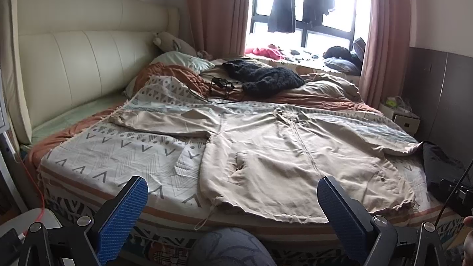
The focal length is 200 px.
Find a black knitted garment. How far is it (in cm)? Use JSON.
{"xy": [261, 82], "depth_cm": 120.2}
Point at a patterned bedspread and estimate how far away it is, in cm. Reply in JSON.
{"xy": [84, 172], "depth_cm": 40.0}
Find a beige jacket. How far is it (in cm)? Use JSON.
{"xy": [263, 163], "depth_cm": 54.0}
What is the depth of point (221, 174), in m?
0.458
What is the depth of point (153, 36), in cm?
146.5
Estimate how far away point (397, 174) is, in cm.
47.6
